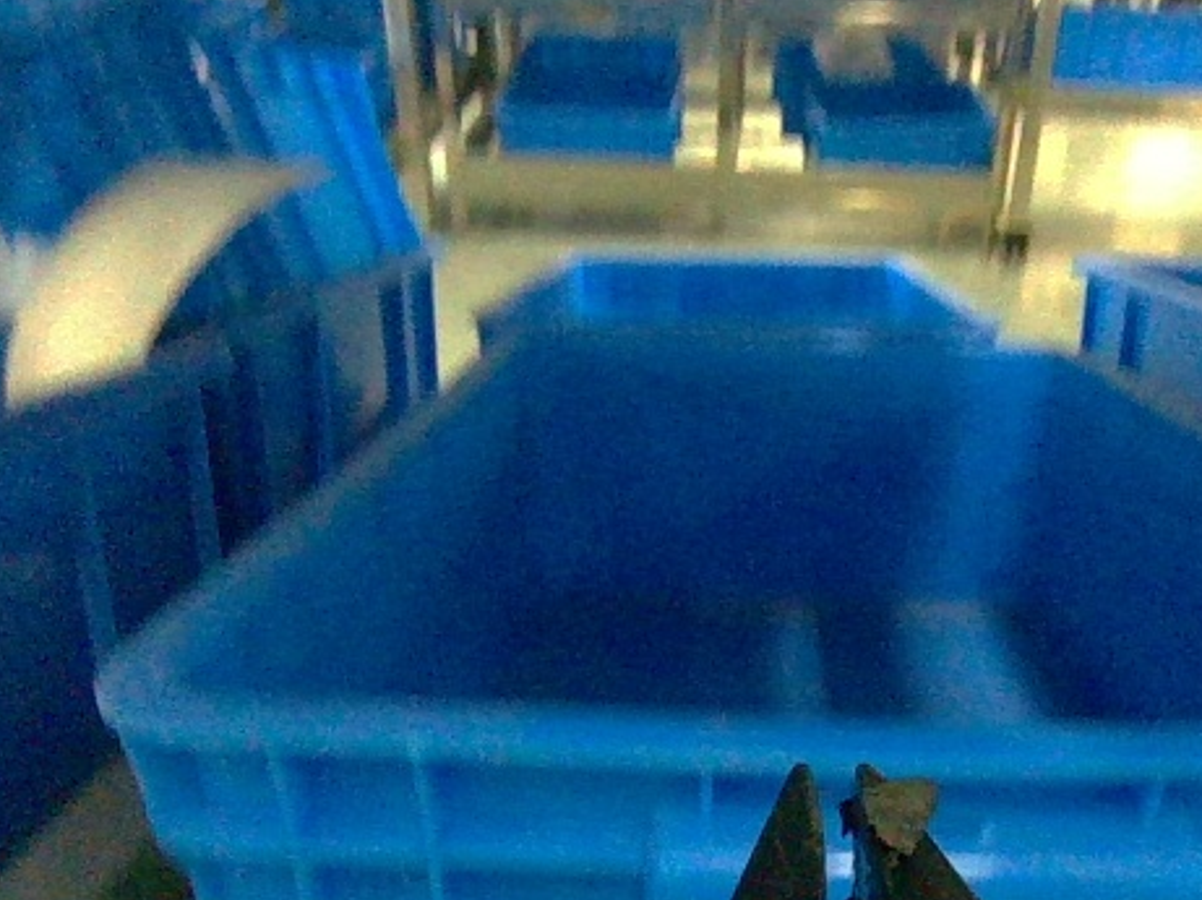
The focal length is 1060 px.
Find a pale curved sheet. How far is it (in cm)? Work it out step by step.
Pixel: (136, 262)
Edge pixels: (3, 392), (244, 157)
Span in pixels = √((244 - 3)² + (392 - 157)²) = 337 px
Physical span ≈ 17.0 cm
Distance = focal length × physical span / span in pixels = 1060 × 17.0 / 337 = 53.5 cm
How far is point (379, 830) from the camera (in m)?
0.20
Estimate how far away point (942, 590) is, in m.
0.62
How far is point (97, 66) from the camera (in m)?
0.56
